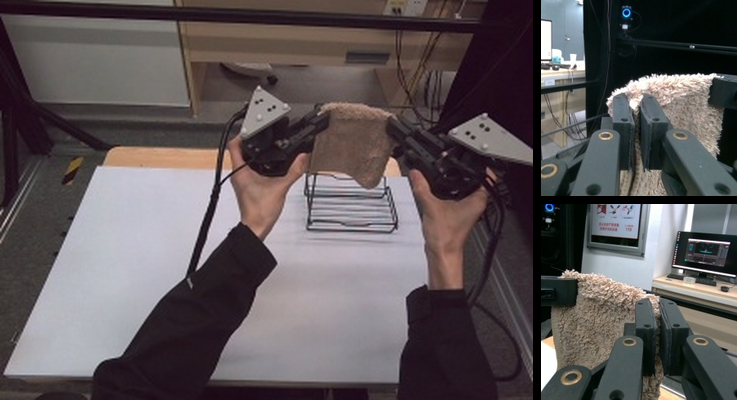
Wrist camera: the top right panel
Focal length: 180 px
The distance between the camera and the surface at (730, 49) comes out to 932 mm.
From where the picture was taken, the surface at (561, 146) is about 1615 mm away.
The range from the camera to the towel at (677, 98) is 160 mm.
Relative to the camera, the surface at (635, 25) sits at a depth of 1268 mm.
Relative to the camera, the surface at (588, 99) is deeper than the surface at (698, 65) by 274 mm.
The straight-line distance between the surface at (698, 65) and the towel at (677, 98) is 998 mm.
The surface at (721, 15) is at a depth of 961 mm.
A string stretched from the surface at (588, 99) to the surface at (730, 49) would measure 979 mm.
